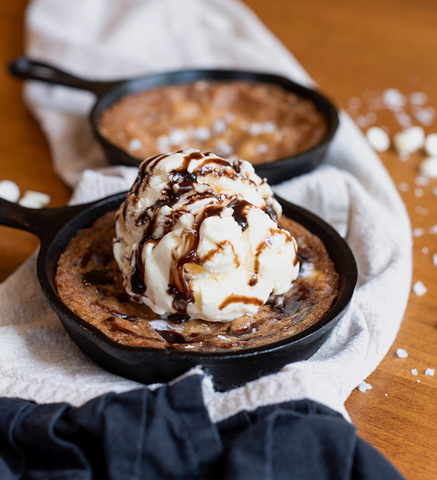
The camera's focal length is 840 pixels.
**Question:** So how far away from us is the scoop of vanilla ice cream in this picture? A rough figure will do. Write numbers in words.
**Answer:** Thirty-one centimetres.

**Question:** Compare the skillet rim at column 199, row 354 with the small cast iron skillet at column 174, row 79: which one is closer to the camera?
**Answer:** The skillet rim.

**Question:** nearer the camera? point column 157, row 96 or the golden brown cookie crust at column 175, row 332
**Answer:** The golden brown cookie crust at column 175, row 332.

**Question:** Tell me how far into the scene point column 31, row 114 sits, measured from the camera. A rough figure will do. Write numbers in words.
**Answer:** Fifty-three centimetres.

